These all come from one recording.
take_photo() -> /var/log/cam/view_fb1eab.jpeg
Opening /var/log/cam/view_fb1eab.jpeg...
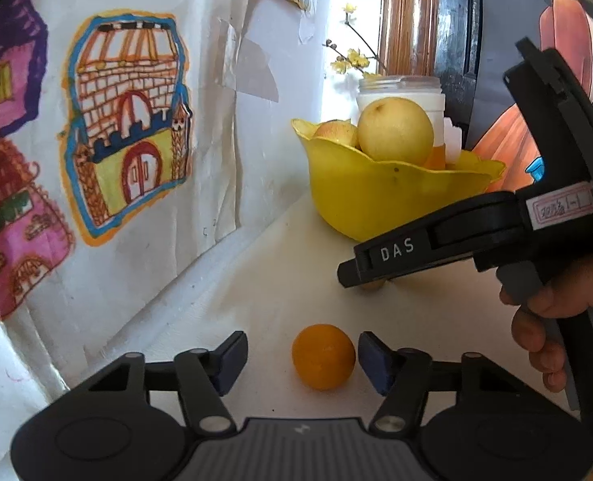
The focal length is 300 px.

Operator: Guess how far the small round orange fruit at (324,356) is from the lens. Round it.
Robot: approximately 6 in
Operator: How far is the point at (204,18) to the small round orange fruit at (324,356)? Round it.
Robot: approximately 8 in
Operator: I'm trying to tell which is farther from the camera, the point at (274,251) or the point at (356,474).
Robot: the point at (274,251)
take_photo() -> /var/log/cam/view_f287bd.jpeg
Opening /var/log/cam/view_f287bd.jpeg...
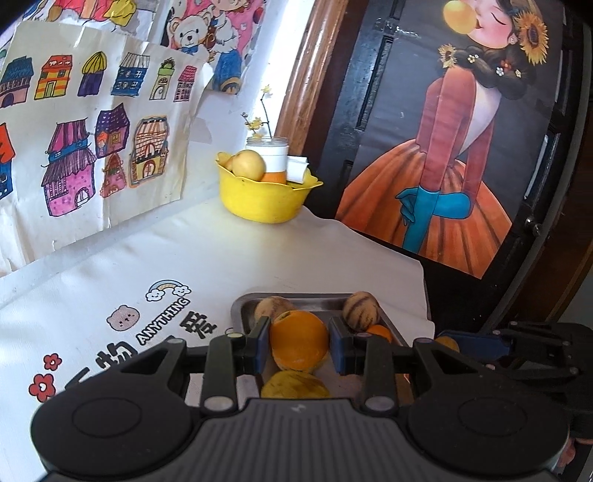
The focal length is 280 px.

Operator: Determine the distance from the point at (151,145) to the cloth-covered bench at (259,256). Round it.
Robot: approximately 10 in
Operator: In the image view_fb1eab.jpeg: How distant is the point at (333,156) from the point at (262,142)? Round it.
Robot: approximately 3 in
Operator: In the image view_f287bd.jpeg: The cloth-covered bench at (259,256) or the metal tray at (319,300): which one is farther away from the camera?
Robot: the cloth-covered bench
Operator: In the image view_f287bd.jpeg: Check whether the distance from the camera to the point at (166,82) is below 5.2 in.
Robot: no
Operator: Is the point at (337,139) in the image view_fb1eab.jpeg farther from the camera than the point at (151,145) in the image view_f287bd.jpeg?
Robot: no
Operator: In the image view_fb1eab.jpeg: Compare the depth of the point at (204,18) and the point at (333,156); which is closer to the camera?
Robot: the point at (204,18)
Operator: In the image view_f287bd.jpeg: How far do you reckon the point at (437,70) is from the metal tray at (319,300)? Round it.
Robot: approximately 30 in
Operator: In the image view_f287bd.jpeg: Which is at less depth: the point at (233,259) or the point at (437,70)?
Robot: the point at (233,259)
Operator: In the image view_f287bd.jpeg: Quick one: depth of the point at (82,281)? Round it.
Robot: approximately 10 in
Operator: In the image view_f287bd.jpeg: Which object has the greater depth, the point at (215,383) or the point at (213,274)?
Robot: the point at (213,274)
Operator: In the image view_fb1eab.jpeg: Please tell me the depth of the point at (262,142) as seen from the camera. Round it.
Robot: approximately 10 in
